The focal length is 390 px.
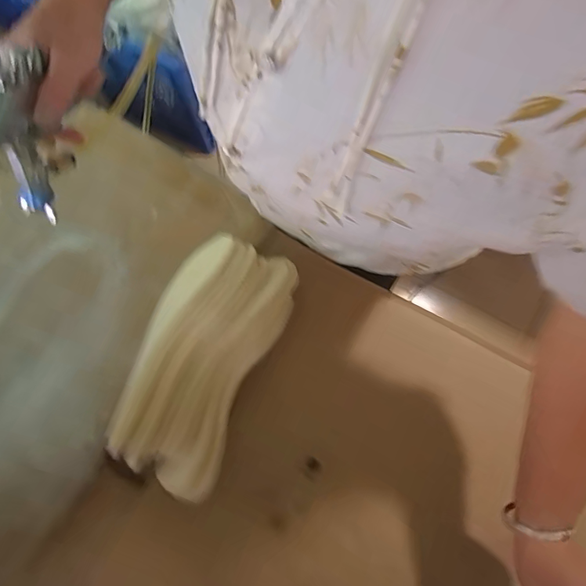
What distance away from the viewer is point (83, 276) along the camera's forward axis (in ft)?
1.803

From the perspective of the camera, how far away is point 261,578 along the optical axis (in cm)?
45.9

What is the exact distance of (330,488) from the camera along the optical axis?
1.566 ft

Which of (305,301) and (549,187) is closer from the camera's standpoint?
(549,187)

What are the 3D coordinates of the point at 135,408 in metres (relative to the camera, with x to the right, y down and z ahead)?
(-0.177, 0.130, 0.442)

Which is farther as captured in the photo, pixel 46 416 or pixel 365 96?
pixel 46 416

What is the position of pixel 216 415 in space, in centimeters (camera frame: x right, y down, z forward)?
(-9.0, 14.4, 46.1)

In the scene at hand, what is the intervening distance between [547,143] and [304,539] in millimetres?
472

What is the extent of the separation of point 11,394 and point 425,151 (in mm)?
559

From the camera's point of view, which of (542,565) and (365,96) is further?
(542,565)

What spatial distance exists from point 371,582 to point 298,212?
39.8cm

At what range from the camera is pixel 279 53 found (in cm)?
22.9

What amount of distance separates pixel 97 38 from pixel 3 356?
16.00 inches

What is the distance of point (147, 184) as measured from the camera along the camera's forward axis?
59.2 cm

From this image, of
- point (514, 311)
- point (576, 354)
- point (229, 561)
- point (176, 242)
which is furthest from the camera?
point (176, 242)

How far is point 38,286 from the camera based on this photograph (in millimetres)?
536

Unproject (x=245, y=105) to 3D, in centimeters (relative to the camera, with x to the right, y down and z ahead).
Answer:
(-3.2, -12.6, 26.4)

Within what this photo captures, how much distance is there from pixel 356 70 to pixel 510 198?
0.349 ft

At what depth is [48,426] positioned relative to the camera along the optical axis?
19.70 inches

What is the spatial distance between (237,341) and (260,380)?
10.2cm

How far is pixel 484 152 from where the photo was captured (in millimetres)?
195

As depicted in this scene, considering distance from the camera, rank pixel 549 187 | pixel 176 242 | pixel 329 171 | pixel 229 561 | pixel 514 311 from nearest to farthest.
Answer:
pixel 549 187 < pixel 329 171 < pixel 514 311 < pixel 229 561 < pixel 176 242

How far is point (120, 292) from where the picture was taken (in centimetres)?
55.2
